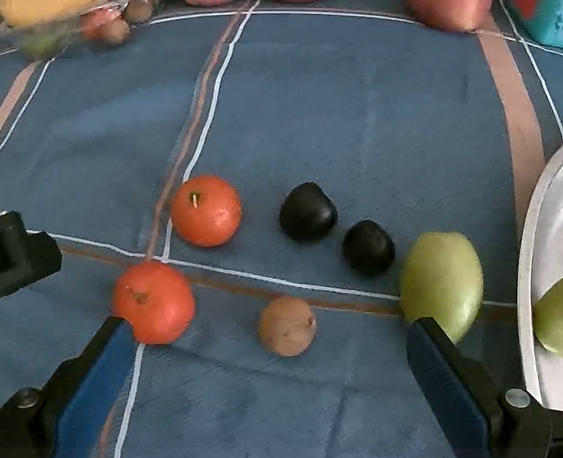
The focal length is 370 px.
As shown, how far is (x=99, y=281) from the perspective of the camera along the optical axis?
18.8 centimetres

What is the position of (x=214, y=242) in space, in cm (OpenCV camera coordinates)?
(-3.3, 0.6, 17.9)

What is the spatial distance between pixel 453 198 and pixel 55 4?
0.345m

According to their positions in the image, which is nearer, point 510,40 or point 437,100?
point 437,100

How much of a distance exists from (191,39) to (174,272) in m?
0.201

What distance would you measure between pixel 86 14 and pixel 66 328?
0.255 meters

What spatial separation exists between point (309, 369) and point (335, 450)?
4.0 centimetres

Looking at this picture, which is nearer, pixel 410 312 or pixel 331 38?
pixel 410 312

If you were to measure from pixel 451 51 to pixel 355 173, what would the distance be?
13.5 cm

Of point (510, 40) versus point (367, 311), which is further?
point (510, 40)

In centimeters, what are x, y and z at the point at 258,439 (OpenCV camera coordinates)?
(-0.9, 9.5, 14.8)

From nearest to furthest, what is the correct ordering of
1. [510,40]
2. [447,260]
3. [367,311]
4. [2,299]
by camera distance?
[447,260] < [367,311] < [2,299] < [510,40]

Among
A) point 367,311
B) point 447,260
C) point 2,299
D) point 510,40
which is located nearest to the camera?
point 447,260

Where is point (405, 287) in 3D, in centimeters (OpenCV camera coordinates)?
(5.3, 2.5, 15.1)

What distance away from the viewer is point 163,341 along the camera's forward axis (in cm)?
15.8

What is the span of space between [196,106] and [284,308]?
0.150 m

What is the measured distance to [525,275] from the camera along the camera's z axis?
0.134 m

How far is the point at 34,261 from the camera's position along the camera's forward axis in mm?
86

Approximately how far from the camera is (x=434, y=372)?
3.52 inches

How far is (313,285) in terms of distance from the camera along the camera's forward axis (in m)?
0.175

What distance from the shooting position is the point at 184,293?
159 millimetres

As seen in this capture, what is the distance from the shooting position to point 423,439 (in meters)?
0.139

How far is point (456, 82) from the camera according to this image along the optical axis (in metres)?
0.216
